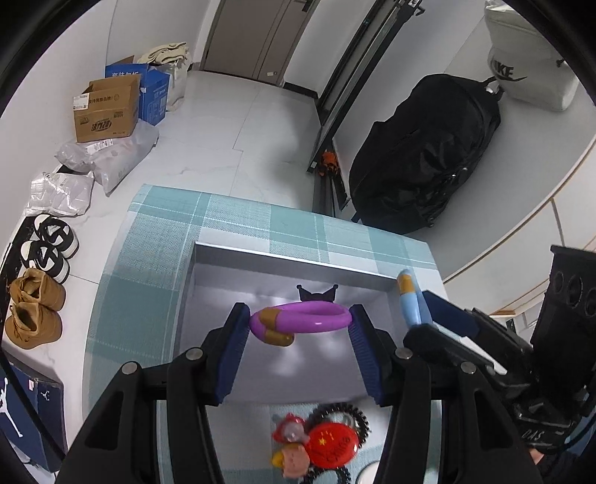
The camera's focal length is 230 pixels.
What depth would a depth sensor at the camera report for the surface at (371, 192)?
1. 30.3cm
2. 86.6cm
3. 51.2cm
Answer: 3. 51.2cm
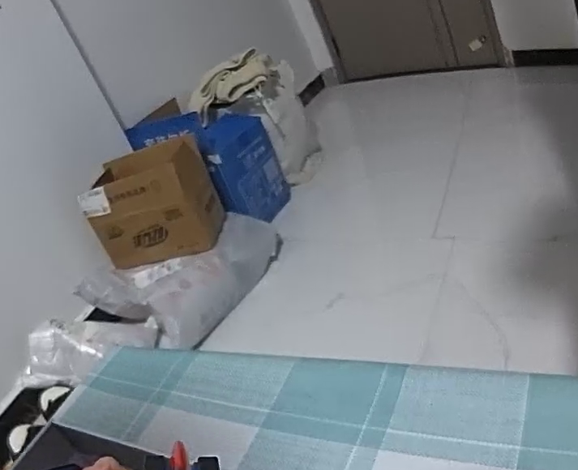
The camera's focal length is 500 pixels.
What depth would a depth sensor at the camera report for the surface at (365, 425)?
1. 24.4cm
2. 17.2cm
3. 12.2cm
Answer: 1. 24.4cm
